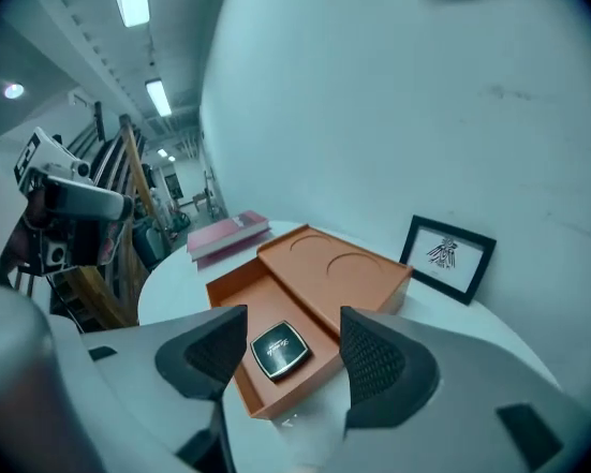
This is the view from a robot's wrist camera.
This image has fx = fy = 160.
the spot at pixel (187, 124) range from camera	286.0cm
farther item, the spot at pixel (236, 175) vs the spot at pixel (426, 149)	The spot at pixel (236, 175)
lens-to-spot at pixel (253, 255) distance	45.2cm
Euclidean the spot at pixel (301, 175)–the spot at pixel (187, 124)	417.2cm
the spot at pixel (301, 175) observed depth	54.1cm
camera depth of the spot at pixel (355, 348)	7.7cm
